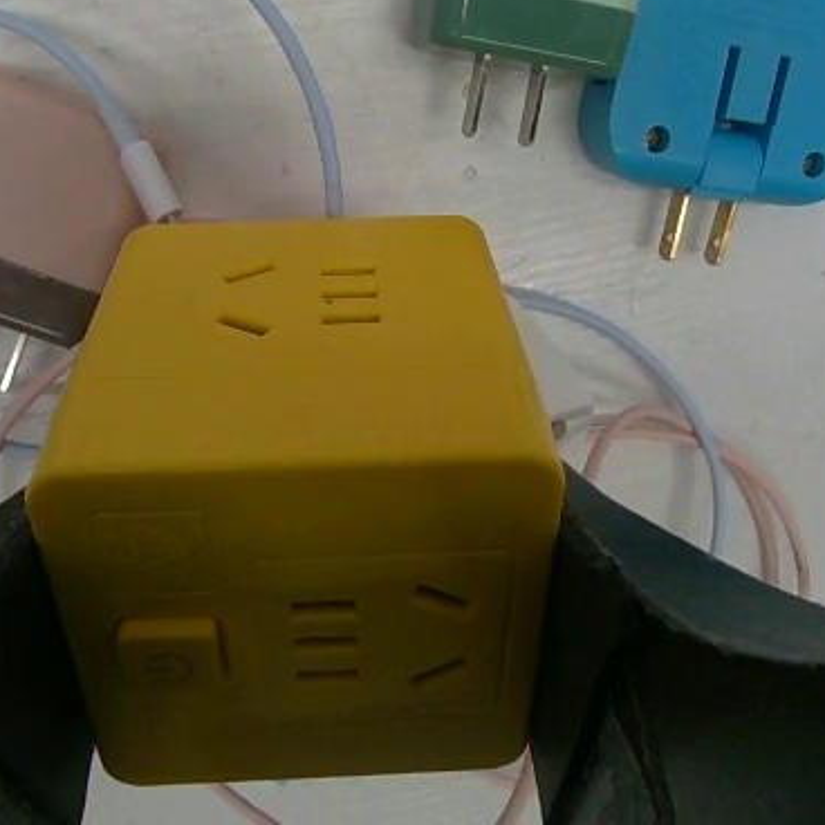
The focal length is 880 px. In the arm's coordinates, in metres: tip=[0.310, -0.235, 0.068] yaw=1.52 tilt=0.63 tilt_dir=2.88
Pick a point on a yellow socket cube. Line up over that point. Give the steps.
Yellow socket cube: pixel (299, 422)
Where the gripper would land: (320, 438)
Offset right in the picture ≈ -0.007 m
Offset up in the picture ≈ 0.021 m
Picture right, in the arm's axes = (cos(yaw), sin(yaw)) = (cos(1.52), sin(1.52)) = (0.051, 0.999)
Picture up, in the arm's axes = (-sin(yaw), cos(yaw)) = (-0.999, 0.051)
Move = offset right * picture right + offset up * picture up = -0.007 * (0.051, 0.999) + 0.021 * (-0.999, 0.051) = (-0.021, -0.006) m
Goal = tip + move = (0.310, -0.235) + (-0.021, -0.006) = (0.289, -0.241) m
Distance to move = sqrt((-0.021)^2 + (-0.006)^2) = 0.022 m
Already lined up (within 0.02 m)? 0.022 >= 0.02, so no
